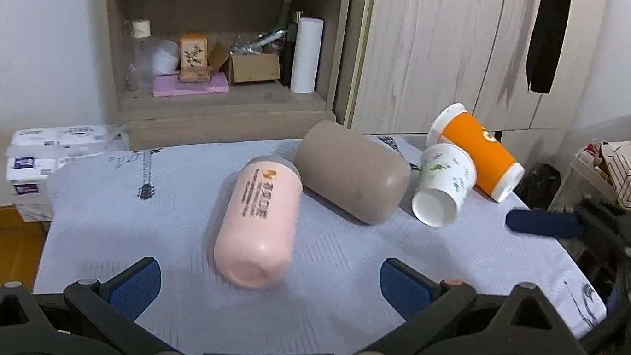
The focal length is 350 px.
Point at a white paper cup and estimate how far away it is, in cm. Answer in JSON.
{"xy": [447, 176], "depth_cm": 32.3}
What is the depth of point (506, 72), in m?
0.734
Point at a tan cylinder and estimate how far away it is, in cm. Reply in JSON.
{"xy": [360, 176], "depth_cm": 30.5}
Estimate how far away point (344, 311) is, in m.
0.255
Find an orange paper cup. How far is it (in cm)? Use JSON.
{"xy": [499, 171], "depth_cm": 36.3}
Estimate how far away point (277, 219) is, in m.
0.256
